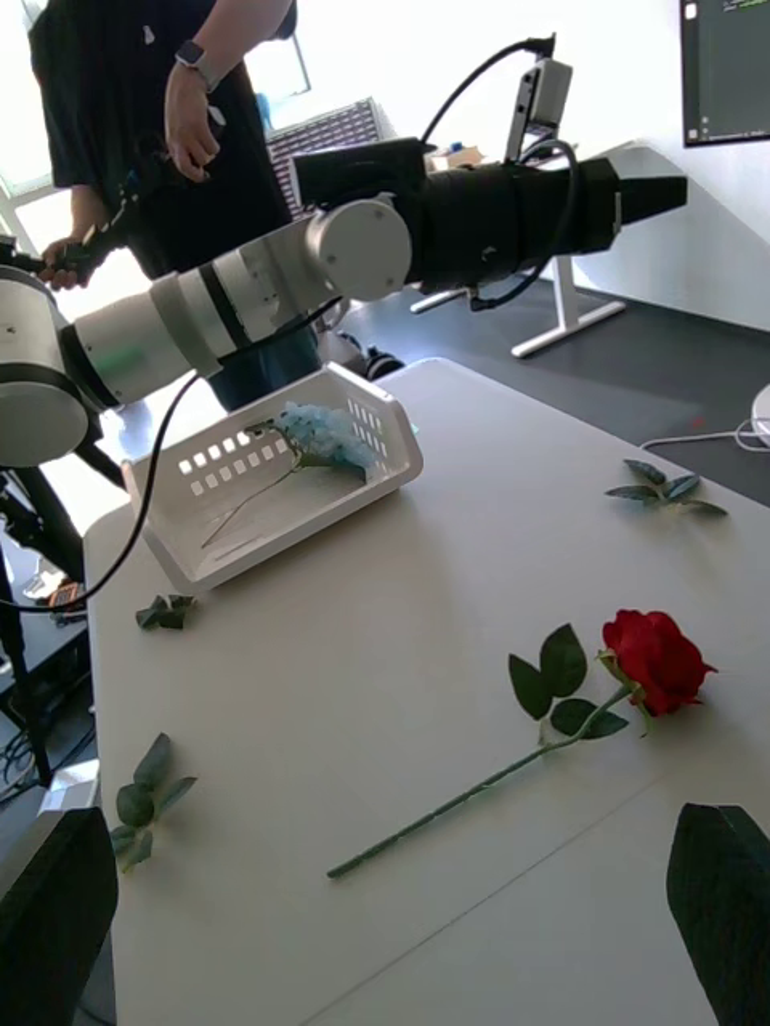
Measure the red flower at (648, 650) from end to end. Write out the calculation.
Actual size ≈ 8.7 cm
Edge pixels: (618, 615), (692, 703)
Size in the image = √((692 - 618)² + (703 - 615)²) = 115 px
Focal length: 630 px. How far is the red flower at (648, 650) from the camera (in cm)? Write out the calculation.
Distance from the camera = focal length × actual size / size in the image = 630 × 8.7 / 115 = 47.7 cm
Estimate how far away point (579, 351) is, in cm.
274.6
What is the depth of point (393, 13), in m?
3.459
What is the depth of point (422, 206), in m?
0.444
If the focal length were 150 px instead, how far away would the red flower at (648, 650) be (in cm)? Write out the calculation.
Distance from the camera = focal length × actual size / size in the image = 150 × 8.7 / 115 = 11.3 cm
